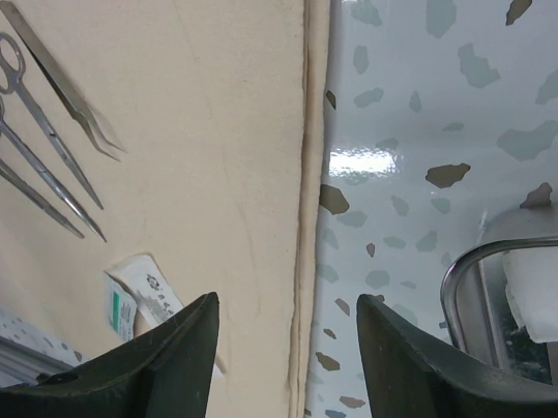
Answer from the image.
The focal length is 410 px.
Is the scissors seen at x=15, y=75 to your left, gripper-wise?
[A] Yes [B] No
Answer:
A
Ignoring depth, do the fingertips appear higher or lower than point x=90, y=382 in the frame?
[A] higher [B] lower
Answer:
A
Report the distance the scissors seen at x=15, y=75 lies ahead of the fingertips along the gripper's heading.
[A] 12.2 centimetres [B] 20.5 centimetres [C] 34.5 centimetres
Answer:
B
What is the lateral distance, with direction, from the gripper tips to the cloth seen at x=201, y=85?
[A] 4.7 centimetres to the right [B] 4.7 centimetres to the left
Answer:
B
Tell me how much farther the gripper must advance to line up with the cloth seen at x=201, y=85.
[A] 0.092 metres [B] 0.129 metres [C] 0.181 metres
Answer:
B
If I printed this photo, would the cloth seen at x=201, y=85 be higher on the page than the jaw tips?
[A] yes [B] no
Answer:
A
